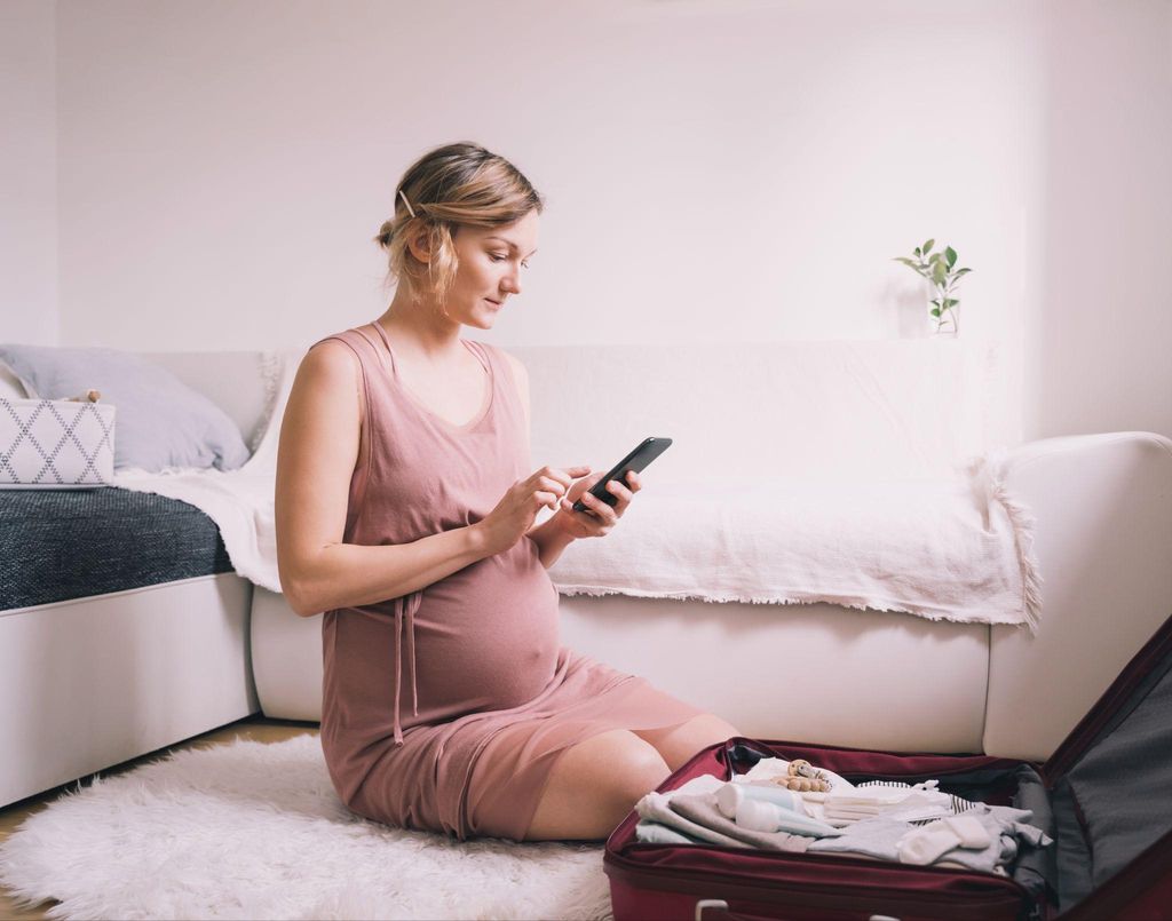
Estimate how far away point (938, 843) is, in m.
1.00
